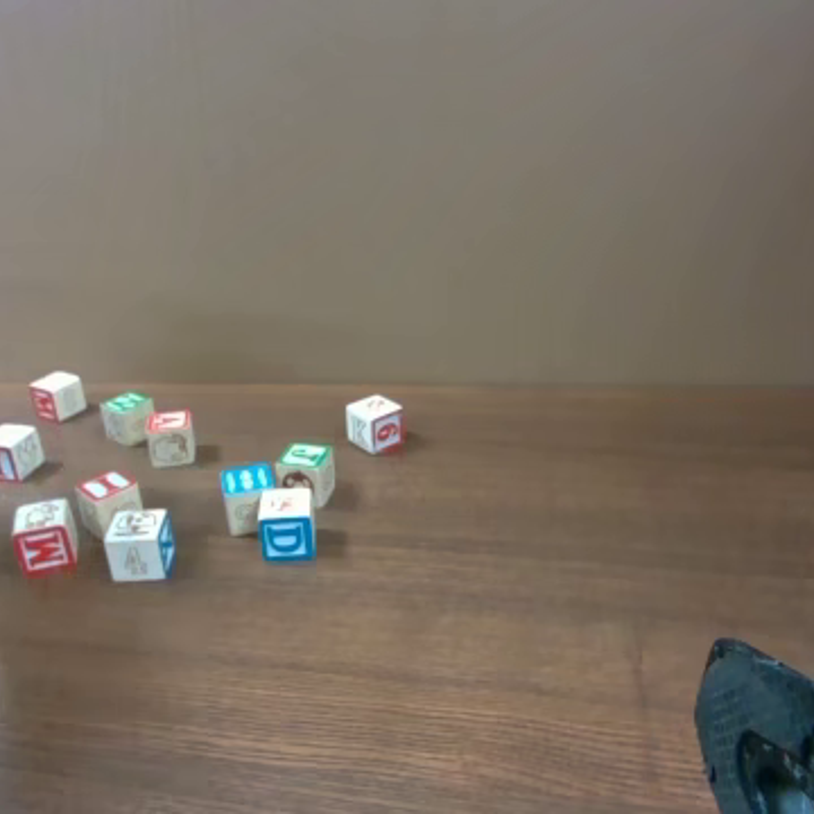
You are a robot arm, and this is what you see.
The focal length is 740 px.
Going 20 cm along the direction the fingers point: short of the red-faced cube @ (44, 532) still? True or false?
true
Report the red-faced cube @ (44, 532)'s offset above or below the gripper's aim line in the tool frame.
down by 16.5 cm
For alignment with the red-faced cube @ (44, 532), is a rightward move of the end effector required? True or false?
false
